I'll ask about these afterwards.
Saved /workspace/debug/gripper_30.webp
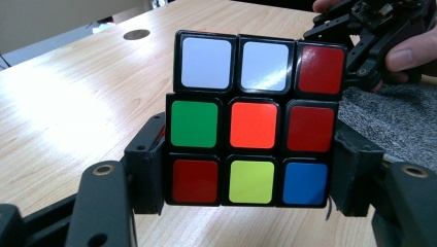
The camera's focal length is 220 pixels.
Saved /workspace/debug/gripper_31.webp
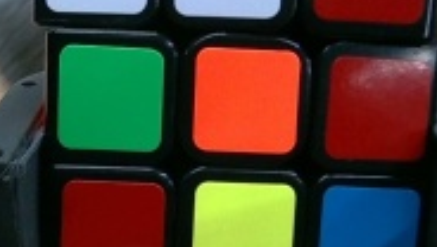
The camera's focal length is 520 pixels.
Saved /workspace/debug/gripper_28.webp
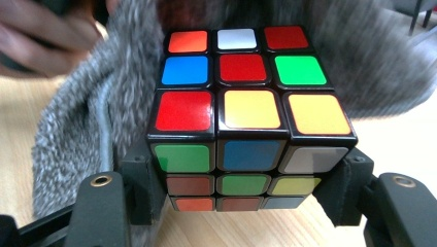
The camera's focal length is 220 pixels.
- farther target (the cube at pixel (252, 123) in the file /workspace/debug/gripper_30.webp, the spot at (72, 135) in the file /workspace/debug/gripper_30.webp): The spot at (72, 135) in the file /workspace/debug/gripper_30.webp.
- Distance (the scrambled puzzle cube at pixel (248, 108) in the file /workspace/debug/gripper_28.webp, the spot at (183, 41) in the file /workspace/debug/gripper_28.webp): 4 cm.
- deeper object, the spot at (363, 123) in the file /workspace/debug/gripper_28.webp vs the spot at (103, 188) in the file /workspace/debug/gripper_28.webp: The spot at (363, 123) in the file /workspace/debug/gripper_28.webp.
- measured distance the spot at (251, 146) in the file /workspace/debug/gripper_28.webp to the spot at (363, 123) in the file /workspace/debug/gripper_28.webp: 28 cm.
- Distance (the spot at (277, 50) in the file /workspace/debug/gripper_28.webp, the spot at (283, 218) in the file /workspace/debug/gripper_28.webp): 15 cm.
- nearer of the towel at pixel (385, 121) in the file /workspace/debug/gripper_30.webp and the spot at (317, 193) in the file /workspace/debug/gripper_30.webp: The spot at (317, 193) in the file /workspace/debug/gripper_30.webp.
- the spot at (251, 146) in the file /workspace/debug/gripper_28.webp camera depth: 7 cm.
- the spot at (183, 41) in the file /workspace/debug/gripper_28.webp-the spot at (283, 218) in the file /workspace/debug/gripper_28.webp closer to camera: The spot at (183, 41) in the file /workspace/debug/gripper_28.webp.
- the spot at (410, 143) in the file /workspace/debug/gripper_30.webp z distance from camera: 19 cm.
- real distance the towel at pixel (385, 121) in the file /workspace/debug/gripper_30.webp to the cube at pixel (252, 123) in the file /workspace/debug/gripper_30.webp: 20 cm.
